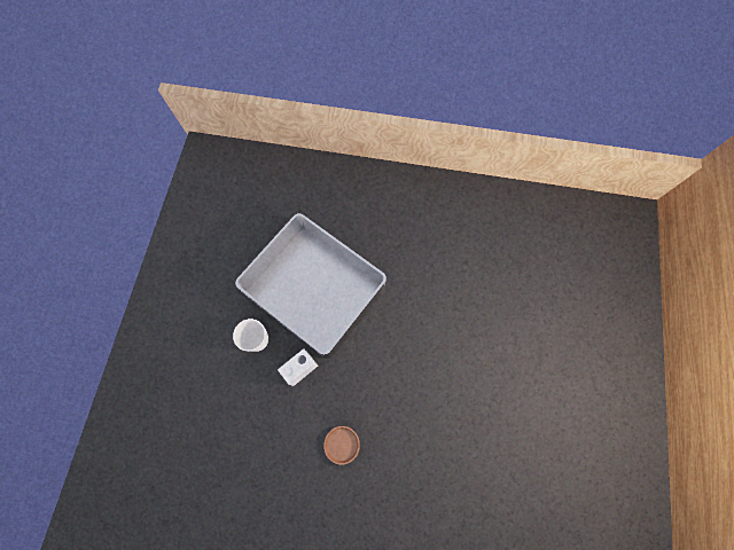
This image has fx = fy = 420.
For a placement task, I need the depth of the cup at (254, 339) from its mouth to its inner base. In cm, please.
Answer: 5.7 centimetres.
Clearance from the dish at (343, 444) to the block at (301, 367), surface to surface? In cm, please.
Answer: 11.3 centimetres.
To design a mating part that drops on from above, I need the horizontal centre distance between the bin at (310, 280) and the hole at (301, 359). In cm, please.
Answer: 15.3 centimetres.
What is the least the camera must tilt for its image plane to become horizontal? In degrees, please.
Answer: 18 deg.
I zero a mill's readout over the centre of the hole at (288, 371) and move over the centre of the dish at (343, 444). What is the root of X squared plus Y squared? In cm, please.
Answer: 16.6 centimetres.
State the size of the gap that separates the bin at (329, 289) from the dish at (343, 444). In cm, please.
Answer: 13.1 centimetres.
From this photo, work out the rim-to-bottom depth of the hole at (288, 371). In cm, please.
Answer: 0.3 centimetres.
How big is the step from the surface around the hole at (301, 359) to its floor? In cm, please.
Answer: 3.3 centimetres.
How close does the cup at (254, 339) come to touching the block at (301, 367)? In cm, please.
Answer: 5.7 centimetres.
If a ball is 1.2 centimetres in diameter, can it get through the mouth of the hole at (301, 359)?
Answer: Yes.
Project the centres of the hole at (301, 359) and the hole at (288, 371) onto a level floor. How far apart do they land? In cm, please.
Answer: 3.3 centimetres.
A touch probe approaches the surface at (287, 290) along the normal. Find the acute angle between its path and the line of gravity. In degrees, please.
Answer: 0 deg.
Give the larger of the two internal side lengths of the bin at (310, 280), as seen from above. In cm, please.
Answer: 22.7 centimetres.
